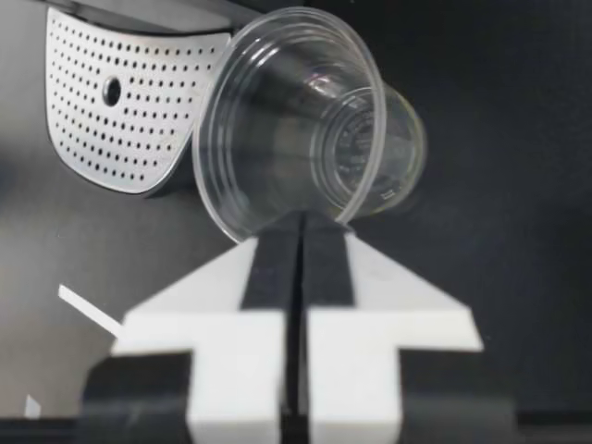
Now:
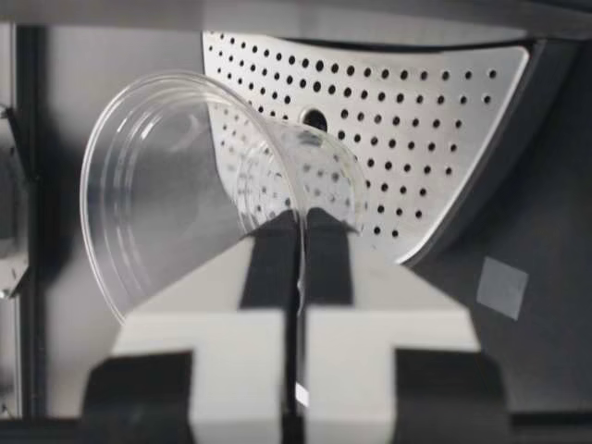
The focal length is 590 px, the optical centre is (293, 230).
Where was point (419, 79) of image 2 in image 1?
[174, 54]
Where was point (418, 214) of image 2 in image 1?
[170, 149]
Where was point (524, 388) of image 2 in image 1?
hidden
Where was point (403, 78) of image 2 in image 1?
[167, 55]
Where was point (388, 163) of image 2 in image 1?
[156, 114]
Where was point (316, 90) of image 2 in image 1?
[117, 64]
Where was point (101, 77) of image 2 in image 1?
out of view
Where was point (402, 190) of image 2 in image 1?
[162, 133]
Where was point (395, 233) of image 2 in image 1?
[155, 163]
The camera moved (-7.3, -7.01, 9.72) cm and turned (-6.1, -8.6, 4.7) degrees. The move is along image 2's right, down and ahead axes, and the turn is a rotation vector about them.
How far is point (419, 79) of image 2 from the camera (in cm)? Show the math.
Same point in image 1: (174, 54)
Lens distortion: small
Corrected for the turn = (174, 54) rotated by (6.1, 8.6, -4.7) degrees = (245, -5)
Shift in x = 245 − 419 = -174 px
Pixels from centre = 245 − 293 = -48 px
Depth = (focal length × move right − pixels from centre × move ahead) / shift = (590 × (-7.3) − (-48) × 9.72) / (-174) = (-4307 − (-466.56)) / (-174) = -3840.44 / (-174) = 22.1 cm
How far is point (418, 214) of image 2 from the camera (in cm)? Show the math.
Same point in image 1: (170, 149)
Lens distortion: small
Corrected for the turn = (170, 149) rotated by (6.1, 8.6, -4.7) degrees = (250, 93)
Shift in x = 250 − 418 = -168 px
Pixels from centre = 250 − 293 = -43 px
Depth = (focal length × move right − pixels from centre × move ahead) / shift = (590 × (-7.3) − (-43) × 9.72) / (-168) = (-4307 − (-417.96)) / (-168) = -3889.04 / (-168) = 23.1 cm
